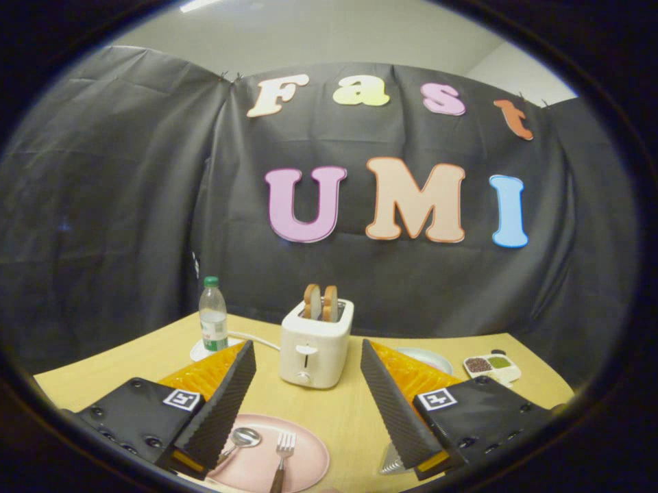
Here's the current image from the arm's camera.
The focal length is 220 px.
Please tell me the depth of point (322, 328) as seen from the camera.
37.9 cm
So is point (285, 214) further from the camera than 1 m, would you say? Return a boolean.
false
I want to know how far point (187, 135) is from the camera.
73.1 cm
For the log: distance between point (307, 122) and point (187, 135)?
53.8 cm
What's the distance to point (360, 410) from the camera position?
31.1 cm
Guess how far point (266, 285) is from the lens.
80.1 cm
